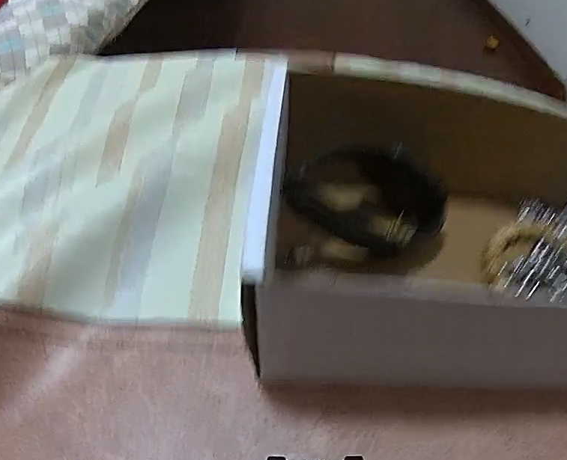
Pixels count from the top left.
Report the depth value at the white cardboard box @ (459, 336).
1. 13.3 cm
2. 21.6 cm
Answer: 1
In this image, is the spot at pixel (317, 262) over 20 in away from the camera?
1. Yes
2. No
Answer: 2
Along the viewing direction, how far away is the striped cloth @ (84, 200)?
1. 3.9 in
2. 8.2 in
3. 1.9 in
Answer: 2
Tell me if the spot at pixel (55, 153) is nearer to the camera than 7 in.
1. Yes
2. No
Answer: 2
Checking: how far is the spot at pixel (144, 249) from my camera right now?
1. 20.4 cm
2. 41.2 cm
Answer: 1
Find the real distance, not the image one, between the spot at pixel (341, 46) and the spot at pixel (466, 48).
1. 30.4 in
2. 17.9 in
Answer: 2
